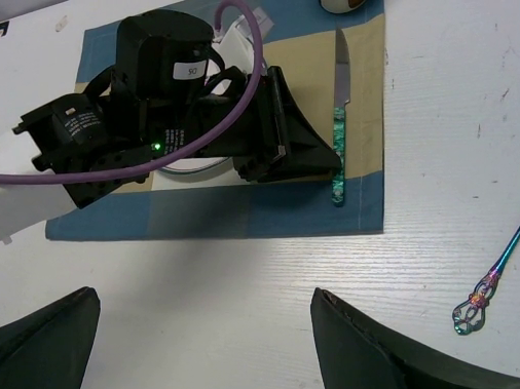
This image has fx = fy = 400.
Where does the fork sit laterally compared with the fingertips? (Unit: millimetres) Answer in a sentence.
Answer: In the left-right direction, the fork is displaced from the claw by 228 mm right.
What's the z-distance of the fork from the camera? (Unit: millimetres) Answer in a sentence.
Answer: From where the picture was taken, the fork is about 358 mm away.
